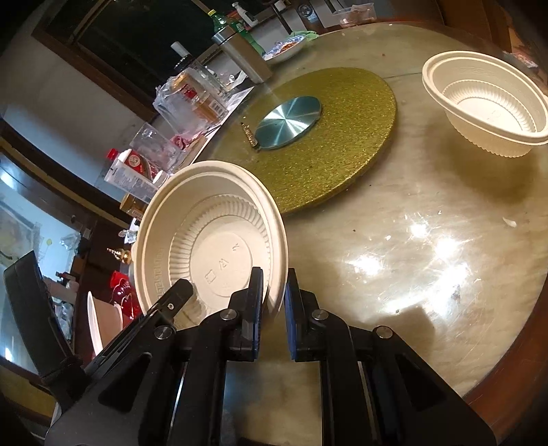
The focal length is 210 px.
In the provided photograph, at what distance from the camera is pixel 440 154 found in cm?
15.7

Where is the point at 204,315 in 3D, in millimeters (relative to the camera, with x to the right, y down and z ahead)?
(-56, 76, 160)

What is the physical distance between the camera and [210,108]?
431mm

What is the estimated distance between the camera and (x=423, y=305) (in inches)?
4.84

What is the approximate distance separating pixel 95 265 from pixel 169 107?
1.15 metres

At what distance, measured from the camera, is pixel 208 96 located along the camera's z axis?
419 millimetres

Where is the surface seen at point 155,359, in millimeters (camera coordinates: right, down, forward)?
(-41, 47, 54)

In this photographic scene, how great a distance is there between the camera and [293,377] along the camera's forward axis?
154 millimetres

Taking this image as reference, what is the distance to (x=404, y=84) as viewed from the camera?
0.712ft

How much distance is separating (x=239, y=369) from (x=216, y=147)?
1.393 feet

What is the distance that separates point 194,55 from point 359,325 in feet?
5.63

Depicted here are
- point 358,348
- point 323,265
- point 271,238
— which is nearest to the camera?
point 358,348

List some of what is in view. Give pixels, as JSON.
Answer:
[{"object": "smaller ribbed cream bowl", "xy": [489, 106]}]

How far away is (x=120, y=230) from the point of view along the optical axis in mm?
1339

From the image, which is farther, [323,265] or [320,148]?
[320,148]

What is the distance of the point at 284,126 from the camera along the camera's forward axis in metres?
0.28

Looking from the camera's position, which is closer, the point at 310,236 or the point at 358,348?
the point at 358,348

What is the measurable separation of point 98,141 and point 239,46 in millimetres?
1568
